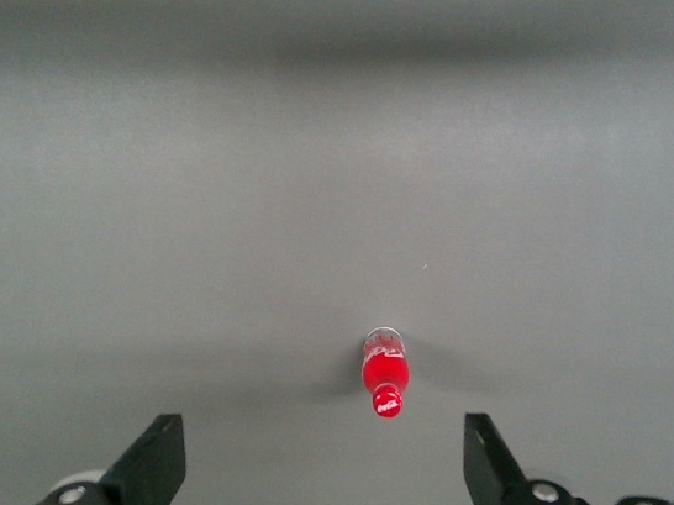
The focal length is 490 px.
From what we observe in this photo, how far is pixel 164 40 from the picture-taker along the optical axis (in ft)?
1.962

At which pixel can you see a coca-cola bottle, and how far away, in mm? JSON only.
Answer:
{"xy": [385, 378], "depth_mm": 535}

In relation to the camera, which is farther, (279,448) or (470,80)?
(279,448)

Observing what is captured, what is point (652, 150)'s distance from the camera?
1.922 feet

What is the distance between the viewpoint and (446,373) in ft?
2.092

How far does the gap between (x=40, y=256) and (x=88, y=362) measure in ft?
0.496

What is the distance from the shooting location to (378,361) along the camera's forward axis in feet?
1.865

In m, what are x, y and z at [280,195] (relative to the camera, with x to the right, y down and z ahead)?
(-0.070, -0.071, 0.616)

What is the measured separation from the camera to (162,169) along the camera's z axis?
0.620 meters

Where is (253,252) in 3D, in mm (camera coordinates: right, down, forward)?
(-106, 0, 628)

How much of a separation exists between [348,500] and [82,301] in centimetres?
44.4

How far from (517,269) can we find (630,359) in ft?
0.621

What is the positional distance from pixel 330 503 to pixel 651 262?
52.5 centimetres

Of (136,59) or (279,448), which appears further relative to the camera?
(279,448)

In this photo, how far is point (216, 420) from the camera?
2.169 ft

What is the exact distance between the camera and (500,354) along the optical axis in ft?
2.068

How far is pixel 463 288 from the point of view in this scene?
0.621 meters
